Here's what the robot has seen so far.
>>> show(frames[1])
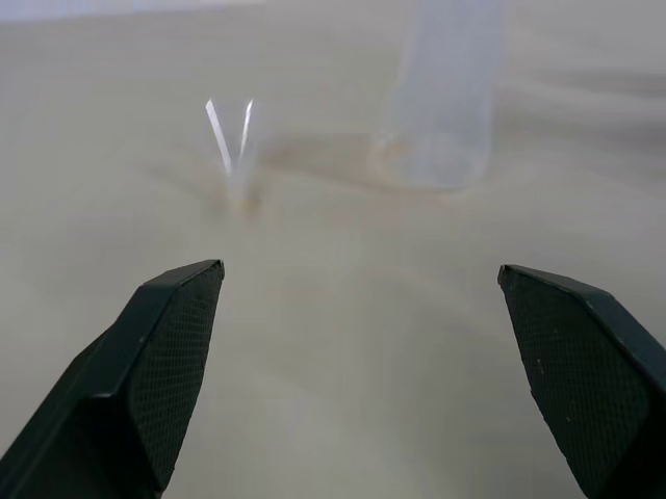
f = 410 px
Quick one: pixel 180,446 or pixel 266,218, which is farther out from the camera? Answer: Looks like pixel 266,218.
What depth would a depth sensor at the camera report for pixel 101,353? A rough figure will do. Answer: The camera is 60 millimeters from pixel 101,353.
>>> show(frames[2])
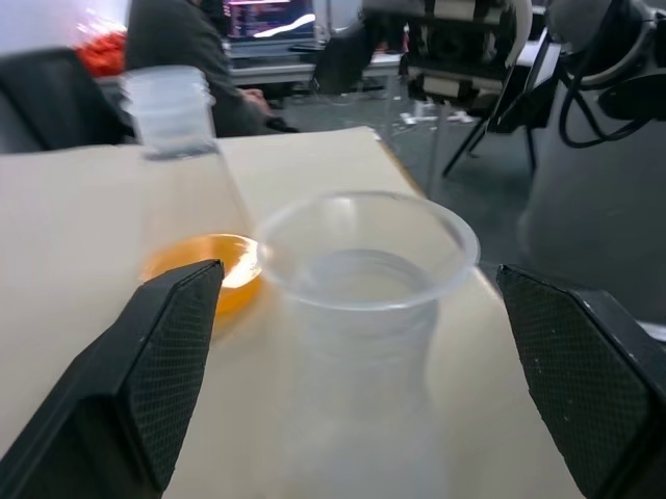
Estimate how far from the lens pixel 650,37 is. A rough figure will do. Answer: Maybe 290 millimeters.
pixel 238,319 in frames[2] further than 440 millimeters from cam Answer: no
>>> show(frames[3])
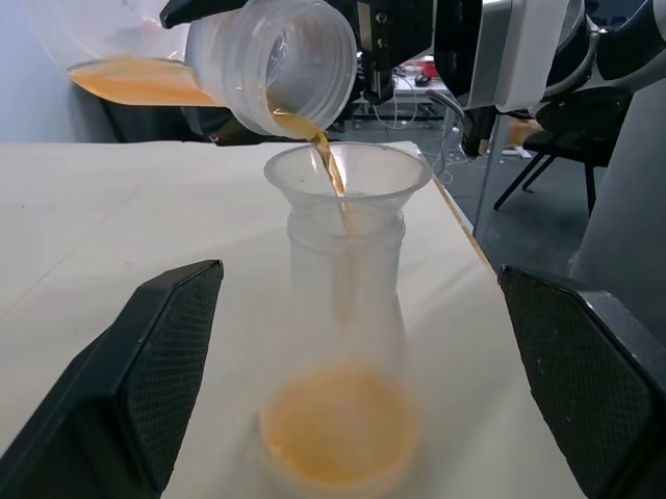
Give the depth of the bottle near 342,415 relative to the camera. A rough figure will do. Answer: About 206 millimeters from the camera.
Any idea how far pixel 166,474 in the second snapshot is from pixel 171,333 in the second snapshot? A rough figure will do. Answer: Around 23 millimeters, point to point.
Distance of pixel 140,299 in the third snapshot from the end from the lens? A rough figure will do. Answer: The camera is 70 millimeters from pixel 140,299 in the third snapshot from the end.
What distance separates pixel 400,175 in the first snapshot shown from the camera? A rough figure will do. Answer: I'd estimate 261 millimeters.
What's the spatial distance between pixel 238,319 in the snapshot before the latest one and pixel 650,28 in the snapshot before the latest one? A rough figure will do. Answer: About 354 millimeters apart.
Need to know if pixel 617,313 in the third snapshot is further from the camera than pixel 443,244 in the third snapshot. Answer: no
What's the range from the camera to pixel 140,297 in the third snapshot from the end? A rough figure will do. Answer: Roughly 70 millimeters.
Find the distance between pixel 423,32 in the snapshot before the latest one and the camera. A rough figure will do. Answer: Around 196 millimeters.
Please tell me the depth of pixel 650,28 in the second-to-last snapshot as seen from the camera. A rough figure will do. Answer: 288 millimeters, roughly.
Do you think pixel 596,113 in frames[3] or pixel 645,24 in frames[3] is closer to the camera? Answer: The nearer one is pixel 645,24 in frames[3].
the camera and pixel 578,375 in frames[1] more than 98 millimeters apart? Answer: no
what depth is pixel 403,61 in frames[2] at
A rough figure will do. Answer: Around 211 millimeters.
